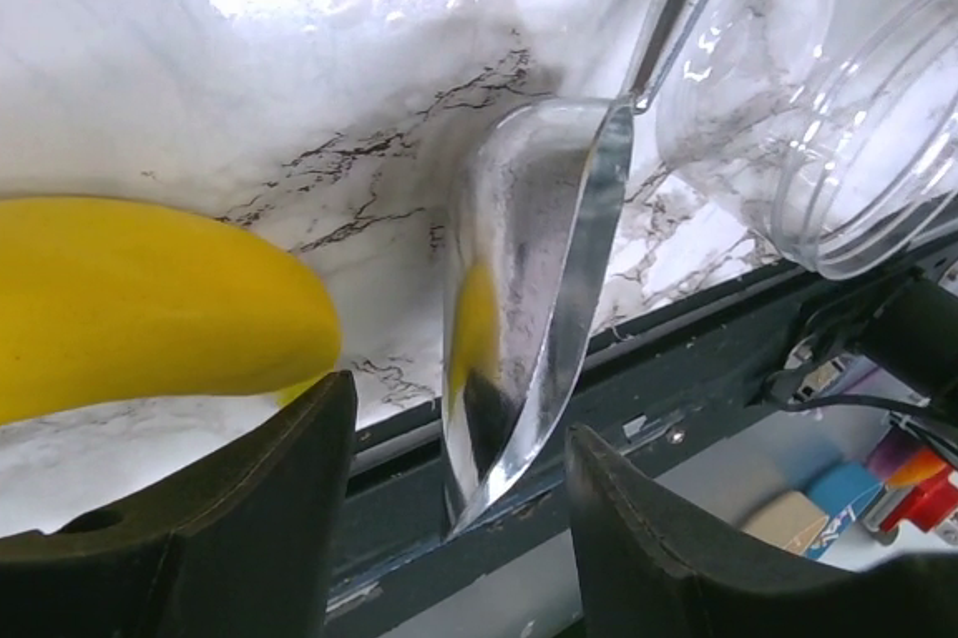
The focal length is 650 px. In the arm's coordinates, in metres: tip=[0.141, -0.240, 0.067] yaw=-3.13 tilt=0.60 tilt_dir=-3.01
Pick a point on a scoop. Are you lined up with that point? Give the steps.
Scoop: at (530, 279)
Where the gripper would land if lowered straight down: (349, 302)
Error right in the picture: about 0.018 m
Error up in the picture: about 0.038 m
Picture right, in the arm's axes = (cos(yaw), sin(yaw)) = (cos(-3.13), sin(-3.13)) = (-1.000, -0.012)
Picture up, in the arm's axes = (-sin(yaw), cos(yaw)) = (0.012, -1.000)
Move = error right * picture right + error up * picture up = 0.018 * (-1.000, -0.012) + 0.038 * (0.012, -1.000) = (-0.018, -0.038) m
Goal = tip + move = (0.141, -0.240) + (-0.018, -0.038) = (0.123, -0.278) m
Distance to move = sqrt((-0.018)^2 + (-0.038)^2) = 0.042 m
Lined up (within 0.02 m)? 0.042 >= 0.02, so no
